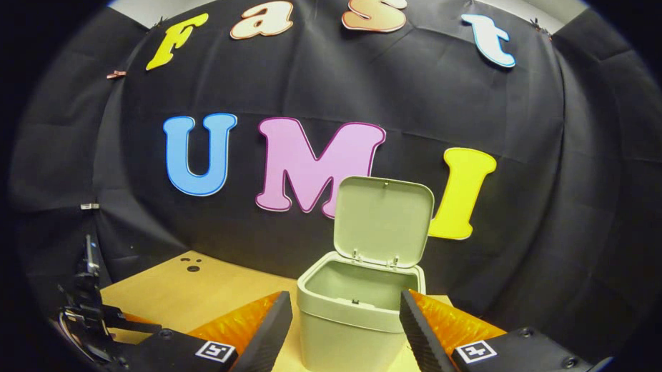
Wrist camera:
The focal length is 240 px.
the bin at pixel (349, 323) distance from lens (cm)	26.6
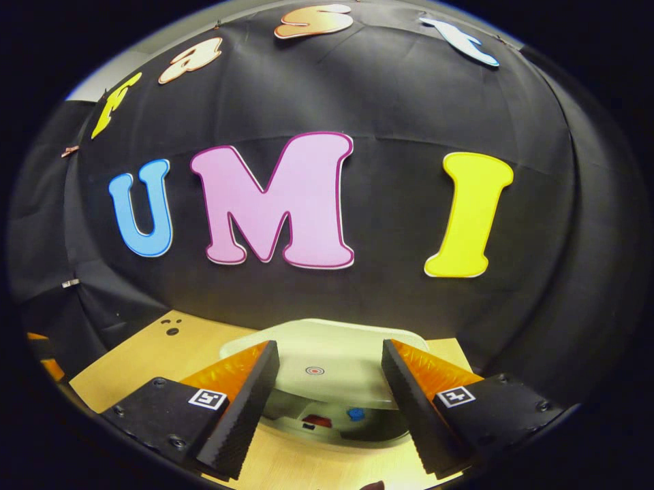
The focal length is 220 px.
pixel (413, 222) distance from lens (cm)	38.6
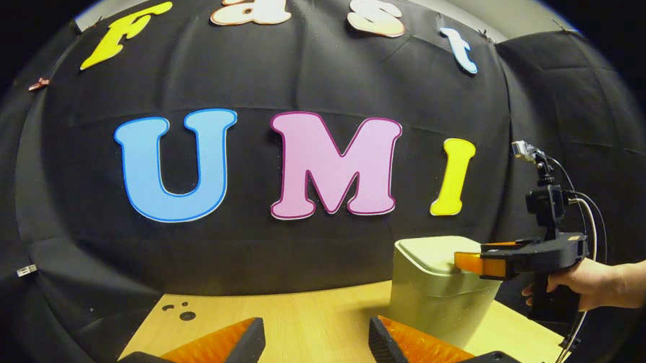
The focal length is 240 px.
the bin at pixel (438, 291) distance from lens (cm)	29.7
